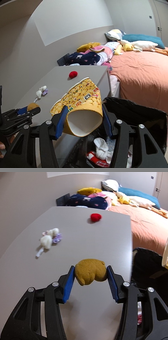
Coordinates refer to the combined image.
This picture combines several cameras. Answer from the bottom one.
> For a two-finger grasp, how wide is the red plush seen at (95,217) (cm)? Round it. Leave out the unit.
5
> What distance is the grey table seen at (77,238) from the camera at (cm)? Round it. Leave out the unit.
27
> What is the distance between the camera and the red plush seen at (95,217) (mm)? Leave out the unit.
320
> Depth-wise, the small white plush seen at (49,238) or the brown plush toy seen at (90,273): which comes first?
brown plush toy
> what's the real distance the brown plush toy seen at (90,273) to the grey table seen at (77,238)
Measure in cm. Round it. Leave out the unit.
19
